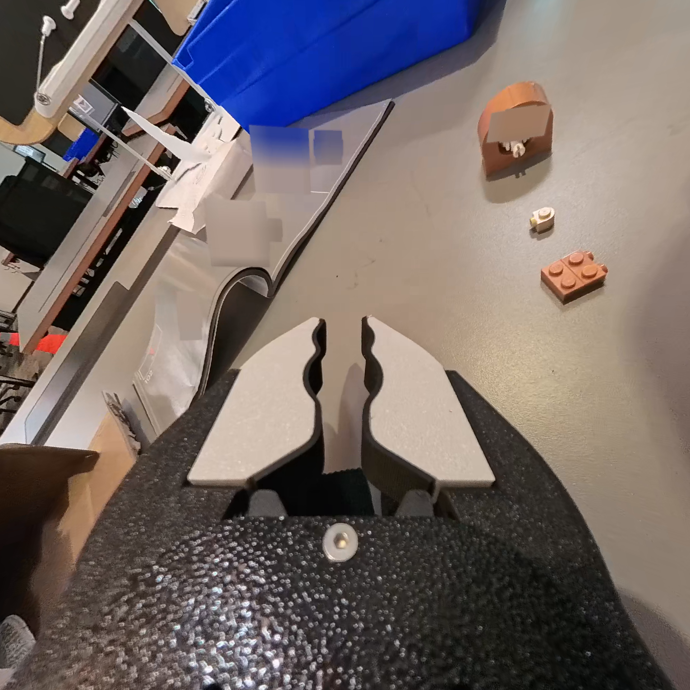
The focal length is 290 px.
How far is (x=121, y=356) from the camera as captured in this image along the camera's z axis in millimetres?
349

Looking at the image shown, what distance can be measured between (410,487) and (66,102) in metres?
0.60

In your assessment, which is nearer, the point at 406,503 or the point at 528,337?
the point at 406,503

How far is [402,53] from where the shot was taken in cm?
24.2

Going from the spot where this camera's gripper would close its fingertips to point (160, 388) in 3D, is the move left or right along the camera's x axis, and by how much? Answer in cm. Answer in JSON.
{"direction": "left", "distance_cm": 17.0}

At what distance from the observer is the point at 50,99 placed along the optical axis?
363 millimetres

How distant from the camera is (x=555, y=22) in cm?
18.6

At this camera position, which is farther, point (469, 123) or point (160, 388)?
point (160, 388)

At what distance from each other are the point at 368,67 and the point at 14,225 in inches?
107.16

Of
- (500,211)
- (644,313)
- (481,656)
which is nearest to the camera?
(481,656)

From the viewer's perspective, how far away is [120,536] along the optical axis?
2.08 inches

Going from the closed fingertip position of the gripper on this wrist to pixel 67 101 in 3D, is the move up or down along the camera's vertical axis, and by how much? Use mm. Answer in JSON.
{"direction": "up", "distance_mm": 307}

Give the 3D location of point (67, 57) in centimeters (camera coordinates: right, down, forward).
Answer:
(-34.3, -35.5, 35.7)

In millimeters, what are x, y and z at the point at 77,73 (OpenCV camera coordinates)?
(-343, -349, 372)

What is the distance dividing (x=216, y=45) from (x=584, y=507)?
42.8 centimetres

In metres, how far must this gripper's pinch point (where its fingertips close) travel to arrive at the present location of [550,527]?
0.11

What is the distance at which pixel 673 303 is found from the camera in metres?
0.11

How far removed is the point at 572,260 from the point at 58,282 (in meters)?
1.91

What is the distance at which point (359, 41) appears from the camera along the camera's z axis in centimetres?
24.0

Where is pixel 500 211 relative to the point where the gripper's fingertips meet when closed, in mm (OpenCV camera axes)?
(85, -61, 14)

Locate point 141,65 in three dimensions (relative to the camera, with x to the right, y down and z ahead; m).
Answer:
(-1.244, -1.706, 1.769)

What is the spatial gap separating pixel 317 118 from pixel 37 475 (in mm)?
442

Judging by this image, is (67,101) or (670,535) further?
(67,101)

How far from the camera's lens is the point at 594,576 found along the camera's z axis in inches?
1.91

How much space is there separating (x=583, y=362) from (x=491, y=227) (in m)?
0.08

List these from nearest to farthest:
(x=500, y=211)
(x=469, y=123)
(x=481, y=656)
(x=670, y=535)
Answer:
(x=481, y=656) → (x=670, y=535) → (x=500, y=211) → (x=469, y=123)

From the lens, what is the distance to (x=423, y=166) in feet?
0.66
